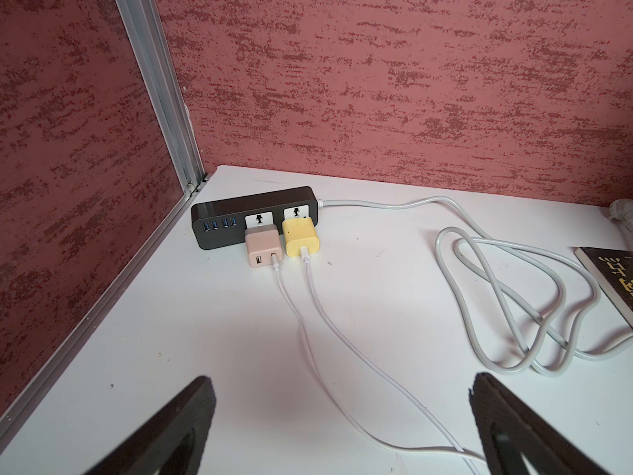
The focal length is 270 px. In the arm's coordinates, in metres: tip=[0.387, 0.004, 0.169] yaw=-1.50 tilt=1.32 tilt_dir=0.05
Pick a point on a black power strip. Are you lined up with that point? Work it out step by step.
Black power strip: pixel (223, 218)
Where the gripper would land if it went straight down: below the image
Gap right in the image ≈ -0.137 m
Gap up in the image ≈ 0.220 m
Image right, in the arm's axes = (cos(yaw), sin(yaw)) = (cos(-1.50), sin(-1.50)) = (0.071, -0.997)
Image up, in the arm's axes = (-sin(yaw), cos(yaw)) = (0.997, 0.071)
Move = gap right × image right + gap up × image up = -0.137 × (0.071, -0.997) + 0.220 × (0.997, 0.071) = (0.210, 0.152) m
New position = tip + move = (0.387, 0.004) + (0.210, 0.152) = (0.597, 0.156) m
Length of the move = √(0.210² + 0.152²) = 0.259 m
Lined up (within 0.02 m)? 0.259 ≥ 0.02, so no
